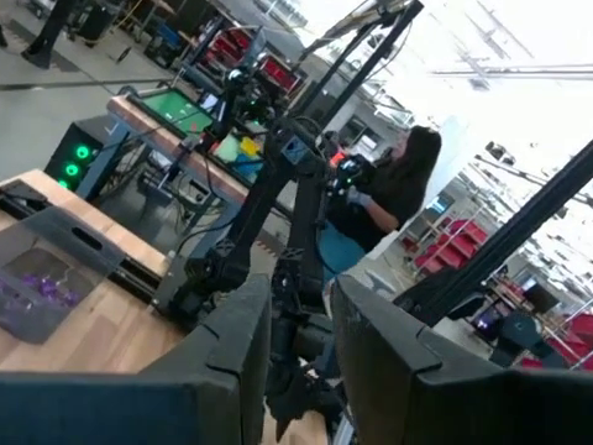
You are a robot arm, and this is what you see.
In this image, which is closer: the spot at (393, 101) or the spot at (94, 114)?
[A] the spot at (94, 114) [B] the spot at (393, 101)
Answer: A
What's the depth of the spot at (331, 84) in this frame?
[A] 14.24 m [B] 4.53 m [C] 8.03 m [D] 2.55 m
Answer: D
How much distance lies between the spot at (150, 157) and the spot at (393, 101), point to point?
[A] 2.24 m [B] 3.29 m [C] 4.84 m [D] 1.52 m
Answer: B
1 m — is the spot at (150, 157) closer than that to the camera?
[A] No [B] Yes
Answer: A
